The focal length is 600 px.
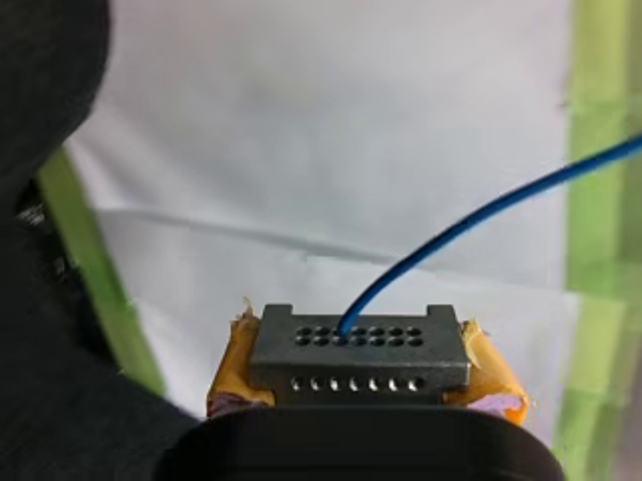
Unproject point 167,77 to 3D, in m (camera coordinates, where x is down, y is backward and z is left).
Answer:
(-0.112, -0.423, 0.104)

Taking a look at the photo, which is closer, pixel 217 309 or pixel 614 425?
pixel 614 425

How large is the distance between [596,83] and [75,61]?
0.324 meters

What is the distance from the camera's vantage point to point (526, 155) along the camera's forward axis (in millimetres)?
345

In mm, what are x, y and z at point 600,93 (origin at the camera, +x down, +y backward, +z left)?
(-77, -313, -146)

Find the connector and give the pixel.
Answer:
[364, 345]

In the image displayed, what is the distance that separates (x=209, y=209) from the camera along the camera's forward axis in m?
0.476

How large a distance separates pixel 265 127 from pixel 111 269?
22.9 centimetres

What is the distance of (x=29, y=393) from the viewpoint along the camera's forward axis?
551 millimetres

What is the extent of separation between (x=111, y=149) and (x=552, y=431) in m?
0.400

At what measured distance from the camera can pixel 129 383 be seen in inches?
24.41

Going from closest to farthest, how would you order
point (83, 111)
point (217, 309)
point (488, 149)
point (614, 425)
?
point (488, 149)
point (614, 425)
point (83, 111)
point (217, 309)

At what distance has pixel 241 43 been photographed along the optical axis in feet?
1.262

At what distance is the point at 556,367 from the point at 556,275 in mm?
77

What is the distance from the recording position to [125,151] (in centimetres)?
47.7

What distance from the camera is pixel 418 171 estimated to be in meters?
0.380

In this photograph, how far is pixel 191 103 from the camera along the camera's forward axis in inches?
16.80

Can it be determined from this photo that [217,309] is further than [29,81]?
Yes
